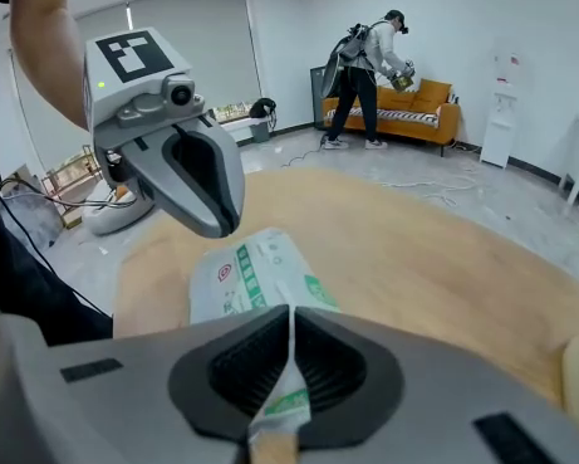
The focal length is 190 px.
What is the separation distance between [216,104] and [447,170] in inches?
121.96

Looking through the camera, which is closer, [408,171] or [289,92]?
[408,171]

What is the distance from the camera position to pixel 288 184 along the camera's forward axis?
0.40 meters

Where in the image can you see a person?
[374, 59]

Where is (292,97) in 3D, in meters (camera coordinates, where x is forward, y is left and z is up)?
(2.818, -0.034, 2.335)

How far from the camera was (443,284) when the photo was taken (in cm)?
16.9

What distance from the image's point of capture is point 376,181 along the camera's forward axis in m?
1.34

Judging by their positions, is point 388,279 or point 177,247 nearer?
point 388,279

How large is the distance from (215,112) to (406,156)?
2718 mm

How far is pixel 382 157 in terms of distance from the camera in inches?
66.30

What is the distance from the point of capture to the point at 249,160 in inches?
86.67

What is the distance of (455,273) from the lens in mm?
174

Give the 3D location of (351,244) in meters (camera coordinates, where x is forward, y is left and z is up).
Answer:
(0.241, -0.081, -0.017)

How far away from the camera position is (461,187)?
1.07 meters

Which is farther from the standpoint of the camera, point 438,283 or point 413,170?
point 413,170

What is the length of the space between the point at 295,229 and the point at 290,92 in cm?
343.3

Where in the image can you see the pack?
[249,274]

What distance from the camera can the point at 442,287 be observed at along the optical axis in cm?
16.8

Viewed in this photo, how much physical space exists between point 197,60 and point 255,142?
5.104 ft
